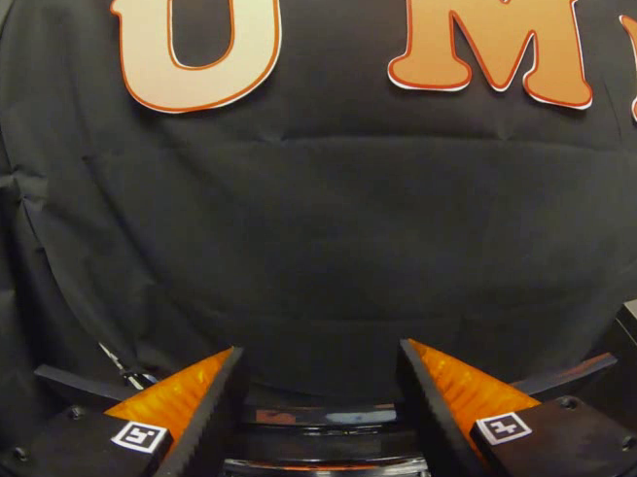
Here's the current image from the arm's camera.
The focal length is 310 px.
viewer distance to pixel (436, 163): 16.3 inches
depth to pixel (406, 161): 16.4 inches
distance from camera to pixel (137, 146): 17.0 inches
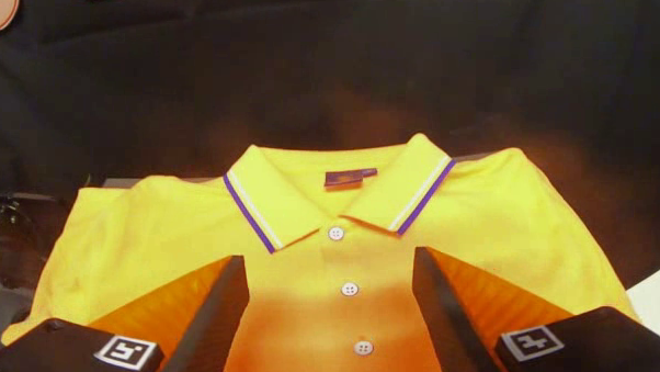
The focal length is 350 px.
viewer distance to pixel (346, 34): 20.7 inches
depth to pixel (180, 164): 27.7 inches
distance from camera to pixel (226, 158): 27.6 inches
